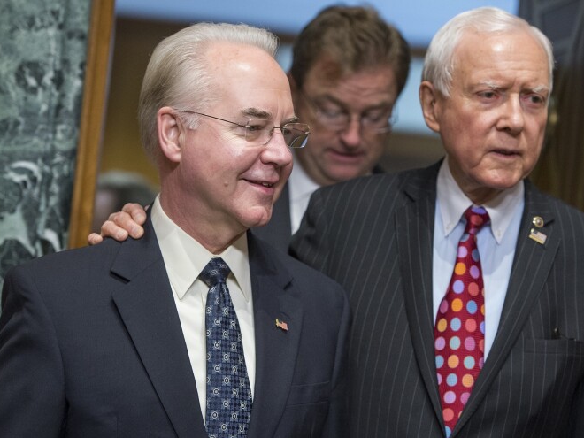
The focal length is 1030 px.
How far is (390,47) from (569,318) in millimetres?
1230

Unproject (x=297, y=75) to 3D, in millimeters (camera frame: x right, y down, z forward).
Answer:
(19, -479, 3434)

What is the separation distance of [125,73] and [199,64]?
4043 millimetres

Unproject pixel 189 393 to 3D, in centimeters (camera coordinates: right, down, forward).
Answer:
(-20, 34, 202)

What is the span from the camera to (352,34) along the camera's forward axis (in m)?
3.36

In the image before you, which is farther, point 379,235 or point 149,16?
point 149,16

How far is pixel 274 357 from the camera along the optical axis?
217cm

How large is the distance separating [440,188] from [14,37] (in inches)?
50.9

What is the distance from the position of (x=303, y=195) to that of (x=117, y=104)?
2.95 meters

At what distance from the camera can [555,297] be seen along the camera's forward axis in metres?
2.55

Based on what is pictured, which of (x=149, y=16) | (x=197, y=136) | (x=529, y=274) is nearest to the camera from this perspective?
(x=197, y=136)

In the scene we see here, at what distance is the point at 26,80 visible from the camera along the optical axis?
2974 millimetres

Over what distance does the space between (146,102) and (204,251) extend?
36 cm

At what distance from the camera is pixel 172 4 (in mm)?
5296

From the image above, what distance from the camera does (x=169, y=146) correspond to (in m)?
2.18

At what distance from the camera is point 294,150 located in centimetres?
366

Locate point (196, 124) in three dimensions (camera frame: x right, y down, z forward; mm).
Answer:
(-197, -197, 2138)

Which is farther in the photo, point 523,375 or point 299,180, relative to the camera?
point 299,180

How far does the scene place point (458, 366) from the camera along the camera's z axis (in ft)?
8.18

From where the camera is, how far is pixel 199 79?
2145mm

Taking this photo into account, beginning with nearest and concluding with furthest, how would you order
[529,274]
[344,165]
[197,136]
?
[197,136] → [529,274] → [344,165]

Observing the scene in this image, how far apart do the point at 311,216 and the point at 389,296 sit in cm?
36

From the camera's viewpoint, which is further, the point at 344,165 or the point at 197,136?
the point at 344,165
